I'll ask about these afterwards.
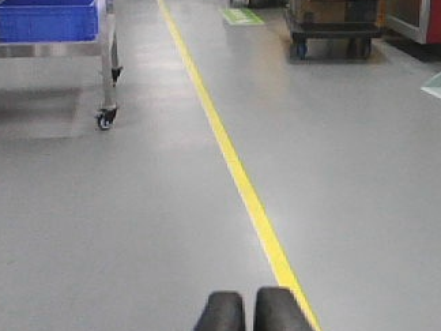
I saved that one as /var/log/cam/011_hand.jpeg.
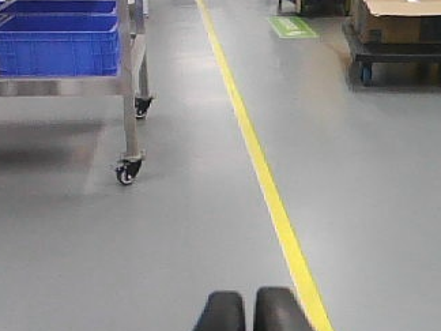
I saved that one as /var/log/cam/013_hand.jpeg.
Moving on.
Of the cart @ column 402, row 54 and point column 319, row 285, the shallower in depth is point column 319, row 285.
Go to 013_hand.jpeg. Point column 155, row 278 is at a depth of 1.89 metres.
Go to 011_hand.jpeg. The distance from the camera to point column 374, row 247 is 2.06 metres.
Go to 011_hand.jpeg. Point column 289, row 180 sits 2.53 metres from the camera.
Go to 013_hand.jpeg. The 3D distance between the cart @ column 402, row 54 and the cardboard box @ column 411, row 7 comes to 0.26 metres.
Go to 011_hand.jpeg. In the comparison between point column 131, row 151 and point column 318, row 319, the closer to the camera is point column 318, row 319.
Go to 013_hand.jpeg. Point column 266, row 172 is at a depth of 2.56 metres.
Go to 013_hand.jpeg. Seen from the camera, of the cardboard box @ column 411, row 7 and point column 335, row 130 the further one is the cardboard box @ column 411, row 7.
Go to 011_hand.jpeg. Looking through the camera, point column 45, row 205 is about 2.37 metres away.
